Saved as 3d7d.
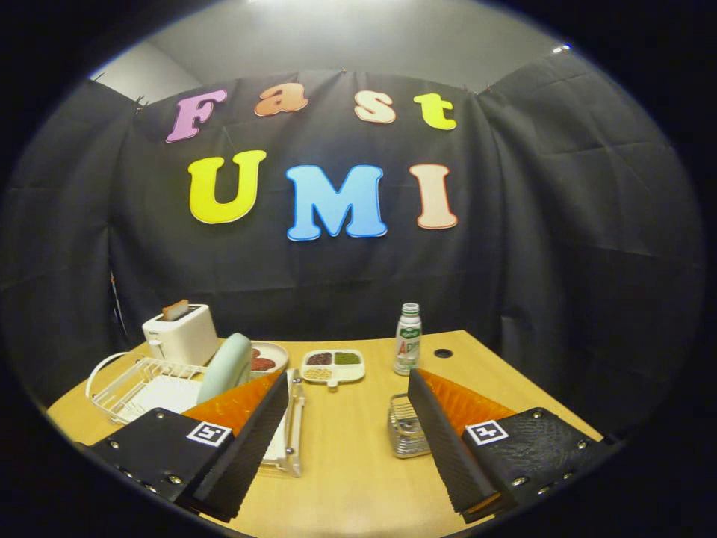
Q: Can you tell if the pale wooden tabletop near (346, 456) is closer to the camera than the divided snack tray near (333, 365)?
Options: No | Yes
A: Yes
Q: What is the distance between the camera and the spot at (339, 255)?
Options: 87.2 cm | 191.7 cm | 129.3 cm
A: 87.2 cm
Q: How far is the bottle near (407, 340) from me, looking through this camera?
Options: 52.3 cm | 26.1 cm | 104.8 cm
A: 52.3 cm
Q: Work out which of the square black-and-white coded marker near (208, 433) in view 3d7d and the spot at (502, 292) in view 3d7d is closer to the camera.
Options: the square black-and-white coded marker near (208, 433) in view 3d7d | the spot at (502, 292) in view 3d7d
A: the square black-and-white coded marker near (208, 433) in view 3d7d
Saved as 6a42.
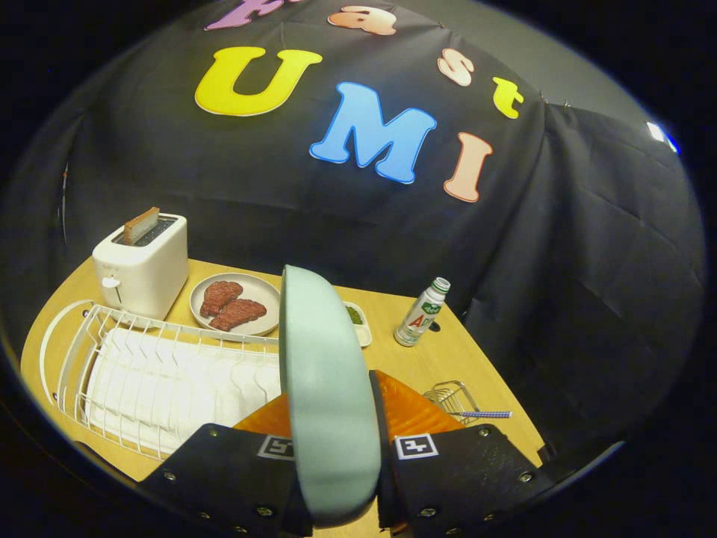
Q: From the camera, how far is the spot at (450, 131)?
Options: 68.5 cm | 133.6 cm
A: 68.5 cm
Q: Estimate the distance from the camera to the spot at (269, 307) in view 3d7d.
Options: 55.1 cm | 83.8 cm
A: 83.8 cm
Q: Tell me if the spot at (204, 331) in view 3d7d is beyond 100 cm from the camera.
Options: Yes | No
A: No
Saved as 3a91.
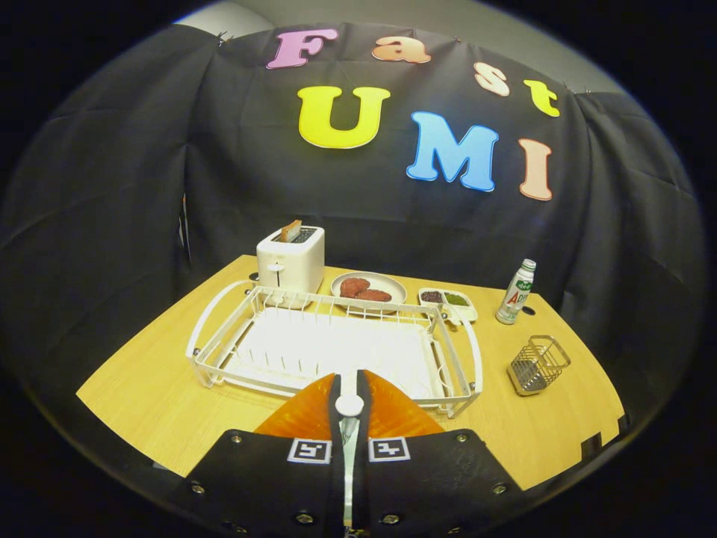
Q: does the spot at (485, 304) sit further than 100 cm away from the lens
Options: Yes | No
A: No
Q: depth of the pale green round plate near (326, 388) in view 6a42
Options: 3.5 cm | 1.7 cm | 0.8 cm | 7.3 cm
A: 7.3 cm
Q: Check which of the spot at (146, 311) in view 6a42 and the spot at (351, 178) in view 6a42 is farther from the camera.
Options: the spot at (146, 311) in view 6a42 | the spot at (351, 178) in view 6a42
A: the spot at (351, 178) in view 6a42
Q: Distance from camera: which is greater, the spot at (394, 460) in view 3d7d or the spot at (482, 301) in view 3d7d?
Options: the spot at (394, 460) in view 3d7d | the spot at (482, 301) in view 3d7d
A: the spot at (482, 301) in view 3d7d
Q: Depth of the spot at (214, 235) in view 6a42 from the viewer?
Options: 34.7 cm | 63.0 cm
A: 63.0 cm
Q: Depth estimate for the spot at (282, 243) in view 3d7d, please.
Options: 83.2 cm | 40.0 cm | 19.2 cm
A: 83.2 cm
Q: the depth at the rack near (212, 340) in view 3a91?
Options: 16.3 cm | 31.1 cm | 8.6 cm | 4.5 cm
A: 31.1 cm
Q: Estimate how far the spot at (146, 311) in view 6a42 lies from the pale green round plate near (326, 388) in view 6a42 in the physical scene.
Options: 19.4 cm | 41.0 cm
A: 41.0 cm
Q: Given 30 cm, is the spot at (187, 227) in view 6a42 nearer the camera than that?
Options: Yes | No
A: No
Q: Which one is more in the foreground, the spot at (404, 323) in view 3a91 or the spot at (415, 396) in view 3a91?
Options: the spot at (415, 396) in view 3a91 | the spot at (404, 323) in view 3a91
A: the spot at (415, 396) in view 3a91
